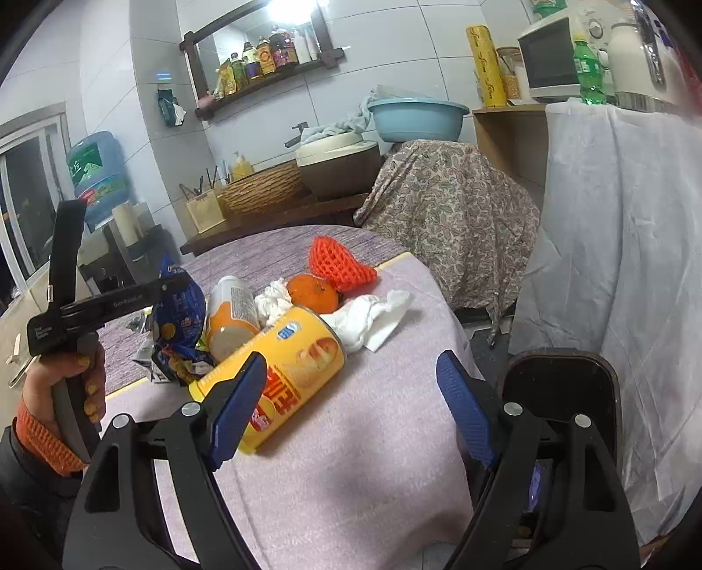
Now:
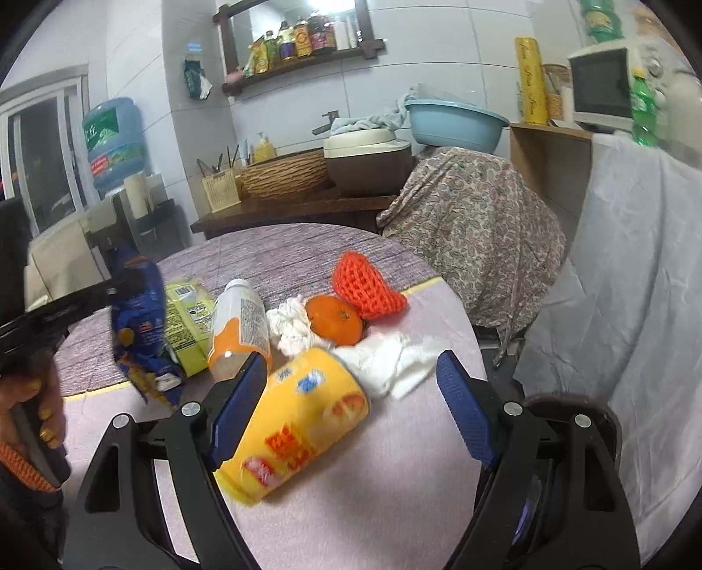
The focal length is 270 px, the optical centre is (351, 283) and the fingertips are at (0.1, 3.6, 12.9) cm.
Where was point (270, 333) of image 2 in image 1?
[259, 314]
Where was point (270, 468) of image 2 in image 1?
[260, 411]
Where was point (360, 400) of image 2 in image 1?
[334, 344]
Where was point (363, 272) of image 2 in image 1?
[331, 249]
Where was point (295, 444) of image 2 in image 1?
[279, 384]
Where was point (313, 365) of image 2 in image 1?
[291, 318]
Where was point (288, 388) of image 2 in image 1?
[270, 338]
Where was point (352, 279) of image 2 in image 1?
[323, 257]
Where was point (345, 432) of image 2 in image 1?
[325, 379]
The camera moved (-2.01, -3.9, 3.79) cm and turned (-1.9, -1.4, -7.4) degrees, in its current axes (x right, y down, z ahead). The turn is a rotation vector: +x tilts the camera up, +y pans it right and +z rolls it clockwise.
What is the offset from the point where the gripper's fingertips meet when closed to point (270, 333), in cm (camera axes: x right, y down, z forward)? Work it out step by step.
Match in image 1: (259, 314)
Lens distortion: small
With the camera's turn undone = (259, 314) rotated by (1.9, 1.4, 7.4) degrees = (264, 293)
Shift in y = 293 − 333 = -40 px
Pixels from centre = 293 − 283 = 10 px
Depth = (focal length × move down − pixels from centre × move ahead) ÷ shift = (270 × (-3.9) − 10 × 3.79) ÷ (-40) = (-1053 − 37.9) ÷ (-40) = -1090.9 ÷ (-40) = 27.3 cm
Right of the camera ≈ -8.5 cm
Down from the camera ≈ 5.3 cm
Offset = (right, down, depth) − fingertips = (-8.5, 5.3, 27.3) − (0.1, 3.6, 12.9) = (-8.6, 1.7, 14.4) cm
Between the fingers? no
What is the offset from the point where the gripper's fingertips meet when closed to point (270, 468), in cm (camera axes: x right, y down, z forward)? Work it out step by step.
Match in image 1: (260, 411)
Lens distortion: too large to triangulate
Depth ≈ 12.7 cm
Right of the camera ≈ -4.8 cm
Down from the camera ≈ 10.9 cm
Offset = (right, down, depth) − fingertips = (-4.8, 10.9, 12.7) − (0.1, 3.6, 12.9) = (-4.9, 7.3, -0.2) cm
Between the fingers? no
